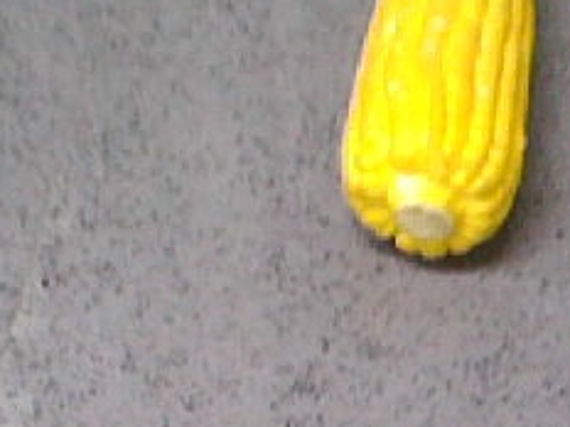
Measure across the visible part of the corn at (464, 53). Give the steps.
Real span ≈ 4.8 cm
Edges: (364, 44), (528, 59)
Span in pixels = √((528 - 364)² + (59 - 44)²) = 165 px
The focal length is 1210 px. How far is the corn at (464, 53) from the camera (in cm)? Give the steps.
Depth = focal length · real span / span in pixels = 1210 · 4.8 / 165 = 35.2 cm
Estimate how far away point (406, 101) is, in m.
0.33
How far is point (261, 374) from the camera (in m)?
0.33
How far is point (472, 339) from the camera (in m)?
0.34
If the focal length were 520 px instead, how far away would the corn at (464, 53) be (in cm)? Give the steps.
Depth = focal length · real span / span in pixels = 520 · 4.8 / 165 = 15.1 cm
